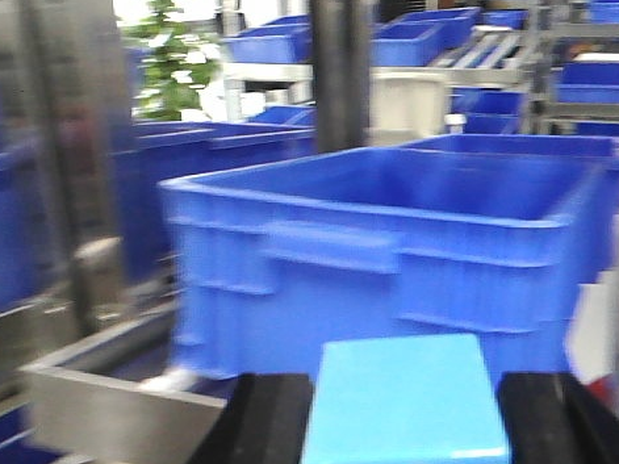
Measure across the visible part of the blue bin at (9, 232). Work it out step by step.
Real size ≈ 15.2 cm
Endpoints: (9, 154), (9, 305)
Size in pixels = 305 - 154 = 151 px
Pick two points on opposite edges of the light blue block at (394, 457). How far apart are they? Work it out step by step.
Real size ≈ 3.0 cm
Endpoints: (302, 457), (509, 457)
Size in pixels = 509 - 302 = 207 px
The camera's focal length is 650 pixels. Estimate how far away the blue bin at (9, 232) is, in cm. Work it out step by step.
Distance = focal length * real size / size in pixels = 650 * 15.2 / 151 = 65.4 cm
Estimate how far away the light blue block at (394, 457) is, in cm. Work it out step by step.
Distance = focal length * real size / size in pixels = 650 * 3.0 / 207 = 9.4 cm
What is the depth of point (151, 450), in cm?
51.6
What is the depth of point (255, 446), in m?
0.091
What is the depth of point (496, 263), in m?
0.443
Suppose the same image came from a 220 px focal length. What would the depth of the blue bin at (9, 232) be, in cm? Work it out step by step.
Distance = focal length * real size / size in pixels = 220 * 15.2 / 151 = 22.1 cm
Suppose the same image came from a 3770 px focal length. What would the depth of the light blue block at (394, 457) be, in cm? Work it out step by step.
Distance = focal length * real size / size in pixels = 3770 * 3.0 / 207 = 54.6 cm
